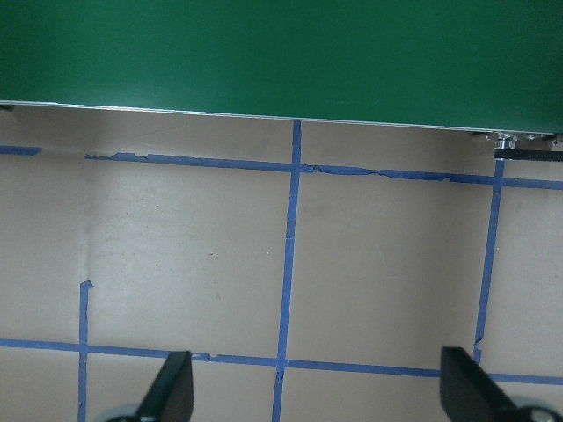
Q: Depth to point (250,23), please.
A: 40.1 centimeters.
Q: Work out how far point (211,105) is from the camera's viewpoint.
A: 40.6 centimeters.
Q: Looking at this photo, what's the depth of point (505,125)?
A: 40.5 centimeters.
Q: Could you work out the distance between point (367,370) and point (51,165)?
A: 46.1 centimeters.
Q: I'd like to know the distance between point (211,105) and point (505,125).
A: 29.4 centimeters.
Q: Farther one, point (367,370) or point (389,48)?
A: Point (367,370).
